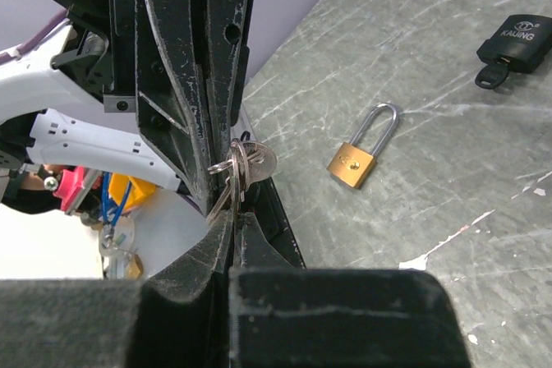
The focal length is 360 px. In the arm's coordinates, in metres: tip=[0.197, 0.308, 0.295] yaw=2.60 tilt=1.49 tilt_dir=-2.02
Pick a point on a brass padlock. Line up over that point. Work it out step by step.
Brass padlock: at (352, 163)
Spot straight below the gripper: (481, 315)
Offset right in the picture ~ -0.086 m
Offset up in the picture ~ 0.196 m
Picture right, in the arm's axes = (cos(yaw), sin(yaw)) = (cos(2.60), sin(2.60)) = (-0.857, 0.516)
Picture up, in the arm's axes = (-sin(yaw), cos(yaw)) = (-0.516, -0.857)
Move = offset right * picture right + offset up * picture up = -0.086 * (-0.857, 0.516) + 0.196 * (-0.516, -0.857) = (-0.027, -0.212) m
New position = tip + move = (0.197, 0.308) + (-0.027, -0.212) = (0.170, 0.096) m
Length of the move = sqrt((-0.027)**2 + (-0.212)**2) = 0.214 m
Lined up to begin with (within 0.02 m)? 0.214 >= 0.02, so no
